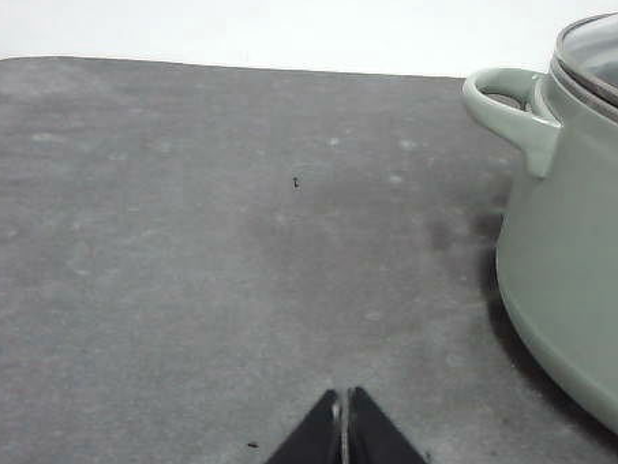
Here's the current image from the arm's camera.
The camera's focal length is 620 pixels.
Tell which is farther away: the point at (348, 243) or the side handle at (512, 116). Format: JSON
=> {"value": "point at (348, 243)"}
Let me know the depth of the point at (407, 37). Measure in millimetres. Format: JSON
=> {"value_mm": 711}
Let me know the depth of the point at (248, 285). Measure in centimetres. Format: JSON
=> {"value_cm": 35.9}
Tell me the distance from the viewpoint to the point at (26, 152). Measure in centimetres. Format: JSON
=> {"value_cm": 51.1}
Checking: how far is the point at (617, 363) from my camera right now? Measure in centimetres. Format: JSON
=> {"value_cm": 22.8}
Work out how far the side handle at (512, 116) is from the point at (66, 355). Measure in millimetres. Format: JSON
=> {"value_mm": 235}
